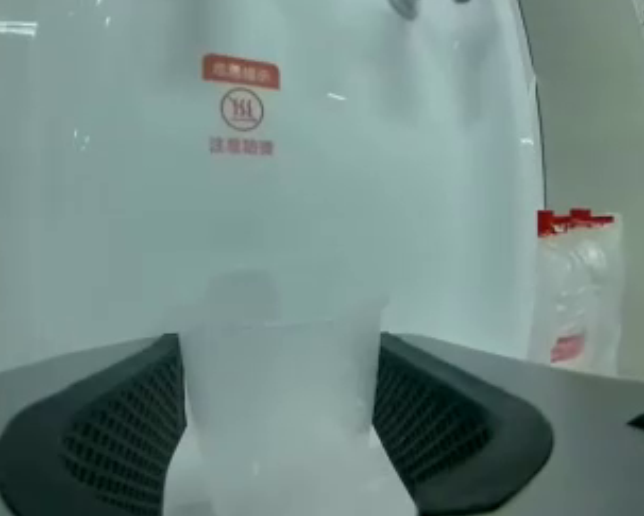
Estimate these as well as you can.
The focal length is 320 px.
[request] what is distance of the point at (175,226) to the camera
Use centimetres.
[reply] approximately 10.5 centimeters
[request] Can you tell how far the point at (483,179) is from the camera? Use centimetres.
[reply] approximately 19.7 centimeters
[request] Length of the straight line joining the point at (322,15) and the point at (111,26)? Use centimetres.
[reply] approximately 9.9 centimeters
